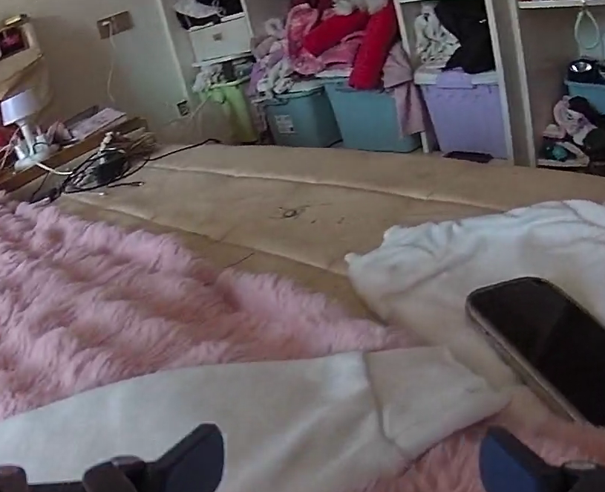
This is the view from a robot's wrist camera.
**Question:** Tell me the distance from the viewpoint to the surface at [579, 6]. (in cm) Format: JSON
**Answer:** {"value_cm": 144.4}

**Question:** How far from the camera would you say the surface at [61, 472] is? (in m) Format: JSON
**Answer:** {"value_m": 0.281}

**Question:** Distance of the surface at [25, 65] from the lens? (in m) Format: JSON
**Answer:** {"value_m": 1.856}

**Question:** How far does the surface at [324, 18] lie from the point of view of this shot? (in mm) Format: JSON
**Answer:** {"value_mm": 1907}

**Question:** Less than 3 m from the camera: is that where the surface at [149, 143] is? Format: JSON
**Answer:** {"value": true}

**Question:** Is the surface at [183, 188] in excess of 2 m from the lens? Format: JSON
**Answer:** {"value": false}

